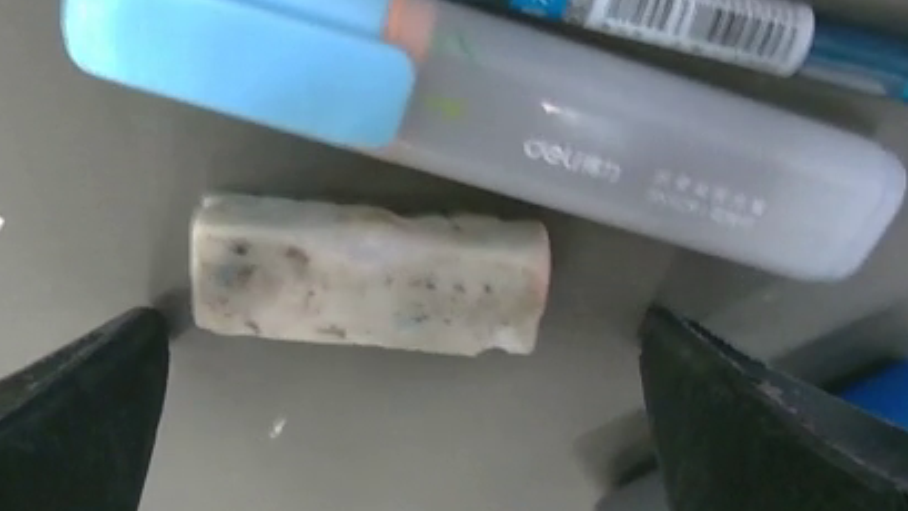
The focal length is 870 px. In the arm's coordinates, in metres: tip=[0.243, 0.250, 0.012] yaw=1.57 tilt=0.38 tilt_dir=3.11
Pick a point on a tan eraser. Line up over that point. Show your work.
Tan eraser: at (283, 269)
Going straight down, the gripper lands at: (402, 329)
Error right in the picture ≈ -0.018 m
Error up in the picture ≈ 0.016 m
Picture right, in the arm's axes = (cos(yaw), sin(yaw)) = (cos(1.57), sin(1.57)) = (0.001, 1.000)
Picture up, in the arm's axes = (-sin(yaw), cos(yaw)) = (-1.000, 0.001)
Move = error right · picture right + error up · picture up = -0.018 · (0.001, 1.000) + 0.016 · (-1.000, 0.001) = (-0.016, -0.018) m
Target = tip + move = (0.243, 0.250) + (-0.016, -0.018) = (0.227, 0.232) m
Distance to move = √((-0.016)² + (-0.018)²) = 0.024 m
Lined up before the move (within 0.02 m)? 0.024 ≥ 0.02, so no
